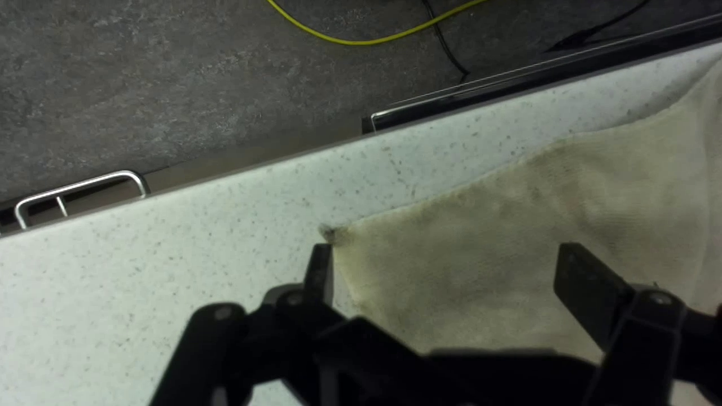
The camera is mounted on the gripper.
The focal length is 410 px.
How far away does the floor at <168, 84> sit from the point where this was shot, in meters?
~1.086 m
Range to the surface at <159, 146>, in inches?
~44.3 in
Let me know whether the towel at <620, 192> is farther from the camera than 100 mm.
yes
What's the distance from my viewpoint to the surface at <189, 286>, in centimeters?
~22.7 cm
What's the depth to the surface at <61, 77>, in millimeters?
~1080 mm
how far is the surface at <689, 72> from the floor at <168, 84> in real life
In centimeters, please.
~113.7 cm
